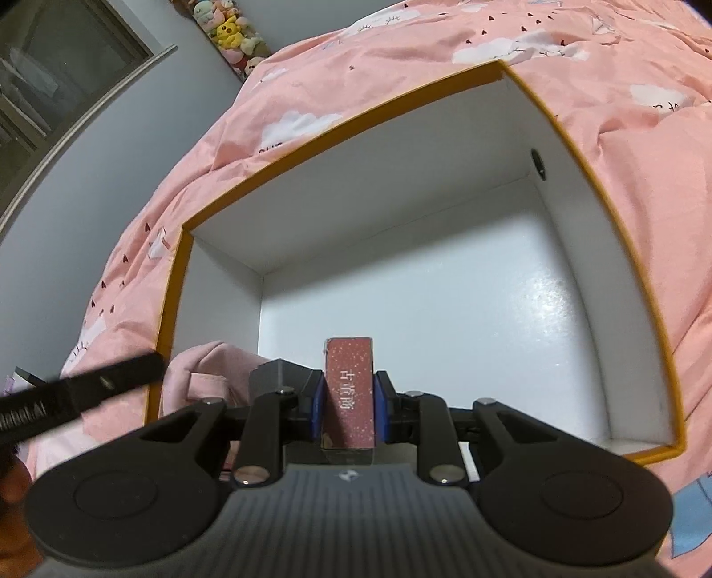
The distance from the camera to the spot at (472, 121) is 18.9 cm.
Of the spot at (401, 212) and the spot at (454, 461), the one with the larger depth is the spot at (401, 212).
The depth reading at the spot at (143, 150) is 124.8 cm.
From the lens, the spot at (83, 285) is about 103.2 cm away.
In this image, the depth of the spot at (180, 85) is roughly 138.0 cm.
